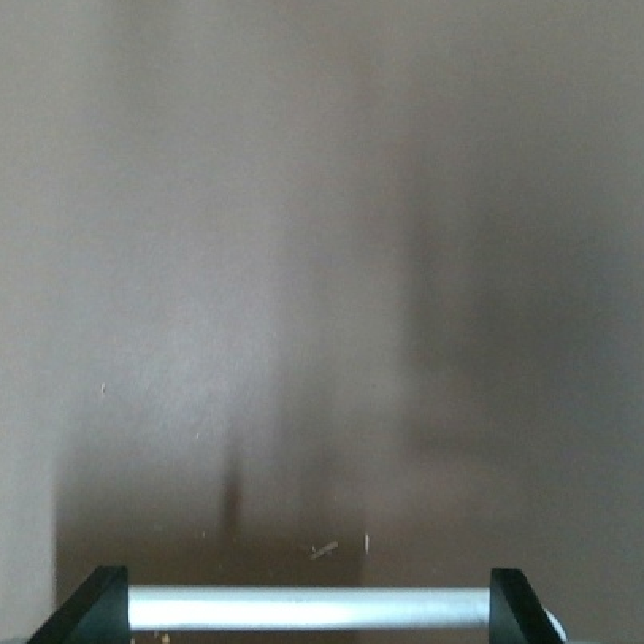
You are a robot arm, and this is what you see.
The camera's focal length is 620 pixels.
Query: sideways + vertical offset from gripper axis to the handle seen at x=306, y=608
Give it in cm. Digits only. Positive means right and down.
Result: [-0.6, 4.4]
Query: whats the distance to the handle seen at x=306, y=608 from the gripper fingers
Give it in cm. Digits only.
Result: 8.2
